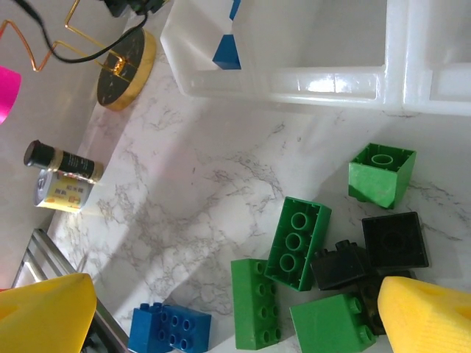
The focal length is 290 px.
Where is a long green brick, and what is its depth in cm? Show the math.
Location: (298, 243)
Edge pixels: (286, 285), (308, 201)
Apparent span = sqrt((308 - 286)^2 + (285 - 201)^2) = 87 px
True span: about 6.4 cm
Depth = focal length * true span / apparent span = 290 * 6.4 / 87 = 21.3 cm
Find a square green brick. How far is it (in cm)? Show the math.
Location: (382, 173)
Edge pixels: (349, 169), (409, 181)
Apparent span = sqrt((409 - 349)^2 + (181 - 169)^2) = 61 px
True span: about 4.0 cm
Depth = focal length * true span / apparent span = 290 * 4.0 / 61 = 19.0 cm
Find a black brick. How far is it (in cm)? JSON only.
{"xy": [340, 265], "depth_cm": 18.0}
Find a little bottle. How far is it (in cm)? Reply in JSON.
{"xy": [68, 161], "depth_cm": 44.7}
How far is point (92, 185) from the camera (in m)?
0.497
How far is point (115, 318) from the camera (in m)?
0.363
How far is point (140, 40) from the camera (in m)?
0.481
